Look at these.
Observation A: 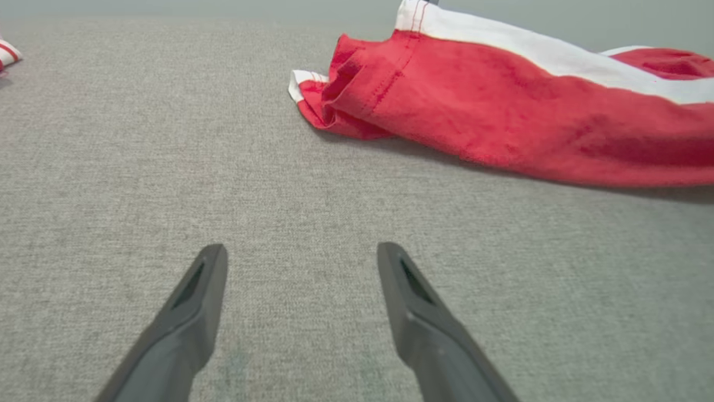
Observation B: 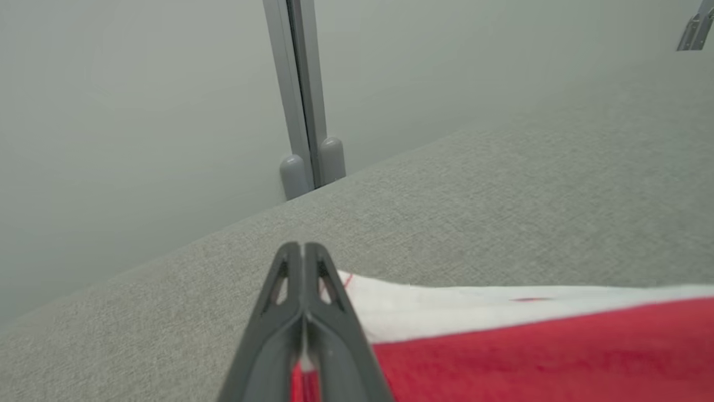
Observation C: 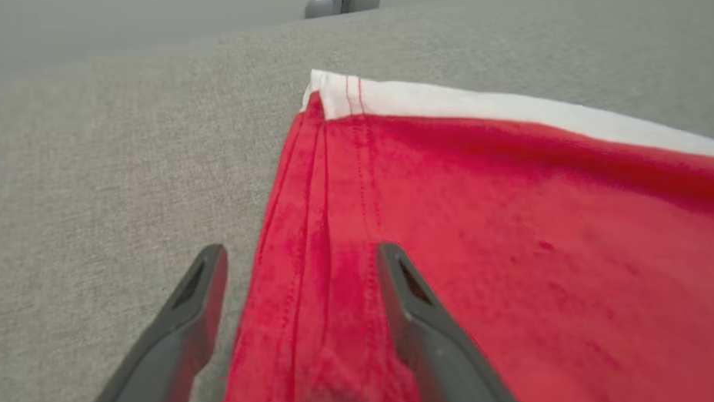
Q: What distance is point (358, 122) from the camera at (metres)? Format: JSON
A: {"answer_m": 0.165}
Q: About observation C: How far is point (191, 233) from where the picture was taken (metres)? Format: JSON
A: {"answer_m": 0.130}
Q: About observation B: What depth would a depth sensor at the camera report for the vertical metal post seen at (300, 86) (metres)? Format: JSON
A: {"answer_m": 0.536}
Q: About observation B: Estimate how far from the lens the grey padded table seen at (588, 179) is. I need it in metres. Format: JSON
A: {"answer_m": 0.273}
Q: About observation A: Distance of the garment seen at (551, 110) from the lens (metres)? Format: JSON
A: {"answer_m": 0.217}
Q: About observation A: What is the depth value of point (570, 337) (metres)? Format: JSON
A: {"answer_m": 0.157}
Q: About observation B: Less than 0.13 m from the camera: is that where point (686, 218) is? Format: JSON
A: {"answer": false}
